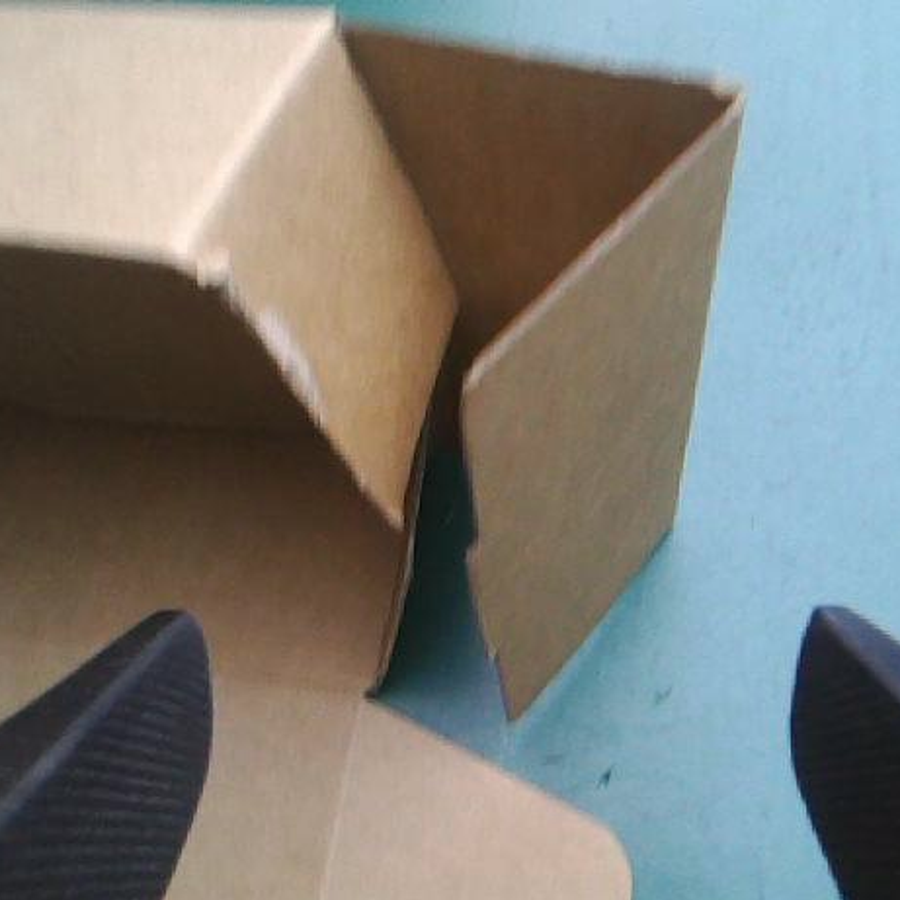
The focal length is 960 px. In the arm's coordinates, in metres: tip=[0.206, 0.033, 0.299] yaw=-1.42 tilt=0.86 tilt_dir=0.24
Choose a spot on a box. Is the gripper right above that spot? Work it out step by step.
Box: pixel (122, 448)
Going straight down, the gripper lands at: (547, 846)
Gap right in the image ≈ -0.170 m
Gap up in the image ≈ 0.146 m
Image right, in the arm's axes = (cos(yaw), sin(yaw)) = (cos(-1.42), sin(-1.42)) = (0.150, -0.989)
Image up, in the arm's axes = (-sin(yaw), cos(yaw)) = (0.989, 0.150)
Move = gap right · image right + gap up · image up = -0.170 · (0.150, -0.989) + 0.146 · (0.989, 0.150) = (0.119, 0.190) m
Target = tip + move = (0.206, 0.033) + (0.119, 0.190) = (0.325, 0.223) m
Length of the move = √(0.119² + 0.190²) = 0.224 m
Lined up (within 0.02 m)? 0.224 ≥ 0.02, so no
